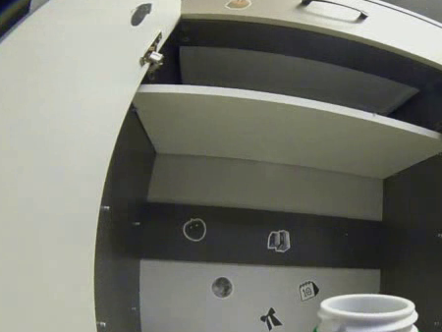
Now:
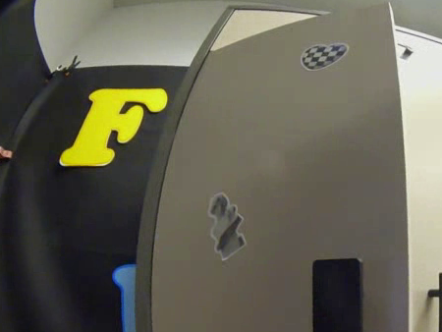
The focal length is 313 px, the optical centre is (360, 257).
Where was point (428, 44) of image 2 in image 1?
[389, 12]
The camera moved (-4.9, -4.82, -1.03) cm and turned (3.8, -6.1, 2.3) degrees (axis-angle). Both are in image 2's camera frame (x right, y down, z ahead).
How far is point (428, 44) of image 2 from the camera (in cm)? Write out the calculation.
Same point in image 1: (389, 12)
Lens distortion: too large to triangulate
Estimated depth: about 43.2 cm
